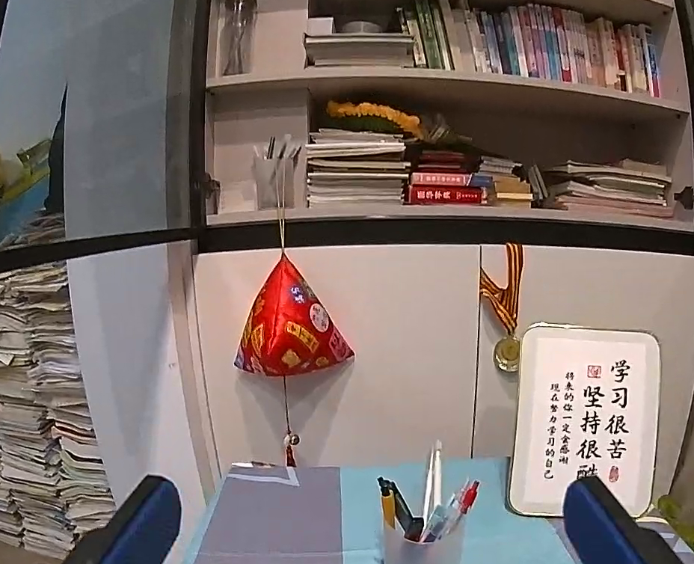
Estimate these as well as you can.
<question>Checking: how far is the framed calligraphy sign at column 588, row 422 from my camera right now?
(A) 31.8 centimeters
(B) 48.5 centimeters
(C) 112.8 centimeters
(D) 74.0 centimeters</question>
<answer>(B)</answer>
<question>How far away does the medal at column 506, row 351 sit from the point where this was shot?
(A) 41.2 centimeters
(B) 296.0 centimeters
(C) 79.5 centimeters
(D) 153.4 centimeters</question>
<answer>(C)</answer>
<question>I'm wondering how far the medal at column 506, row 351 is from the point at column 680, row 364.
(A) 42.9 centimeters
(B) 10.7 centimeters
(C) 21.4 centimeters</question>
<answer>(A)</answer>
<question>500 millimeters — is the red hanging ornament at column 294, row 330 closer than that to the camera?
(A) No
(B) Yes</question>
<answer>(A)</answer>
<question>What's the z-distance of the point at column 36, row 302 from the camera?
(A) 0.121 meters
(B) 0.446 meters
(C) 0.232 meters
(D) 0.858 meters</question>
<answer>(D)</answer>
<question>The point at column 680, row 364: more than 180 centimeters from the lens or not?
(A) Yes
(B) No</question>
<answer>(B)</answer>
